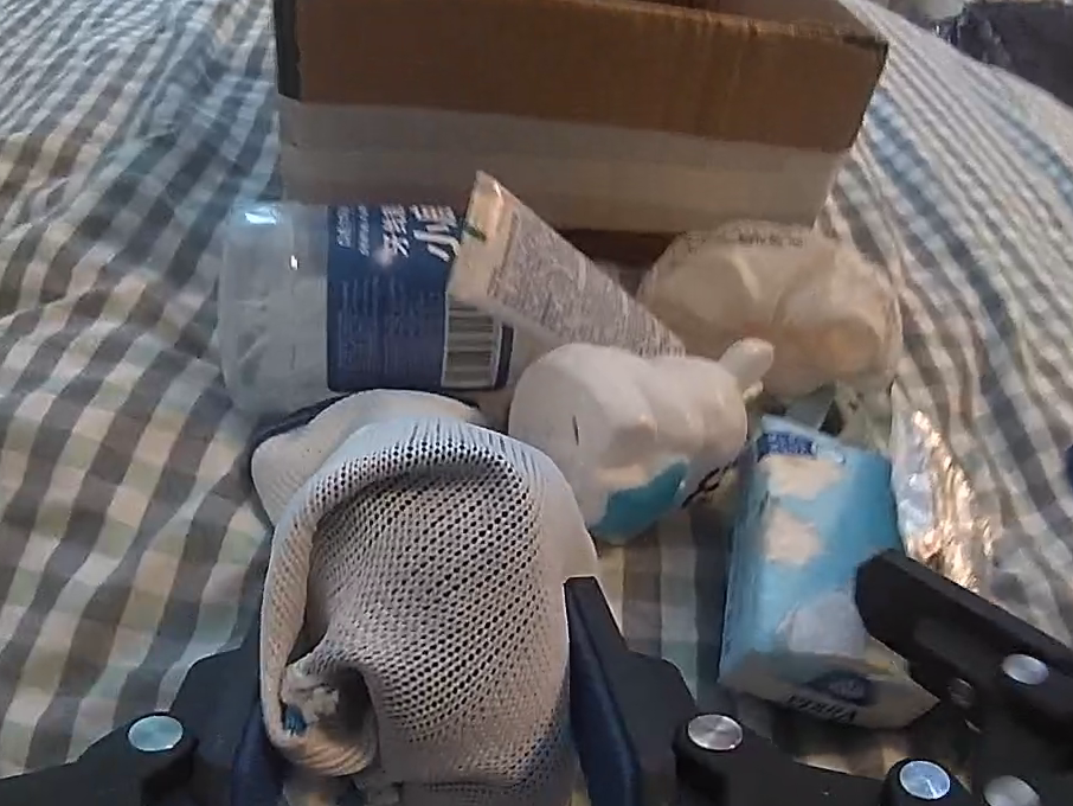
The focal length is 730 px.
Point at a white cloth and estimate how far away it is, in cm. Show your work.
Pixel: (429, 543)
Endpoints: (260, 655), (567, 642)
Apparent size = √((567 - 260)² + (655 - 642)²) = 307 px
Physical size ≈ 4.0 cm
Distance from the camera = focal length × physical size / apparent size = 730 × 4.0 / 307 = 9.5 cm
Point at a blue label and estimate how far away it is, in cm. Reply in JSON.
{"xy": [396, 330], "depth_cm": 19.1}
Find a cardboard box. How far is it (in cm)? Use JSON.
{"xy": [633, 62], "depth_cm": 20.9}
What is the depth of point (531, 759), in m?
0.090
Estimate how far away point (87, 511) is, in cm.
17.7
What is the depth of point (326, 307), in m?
0.188
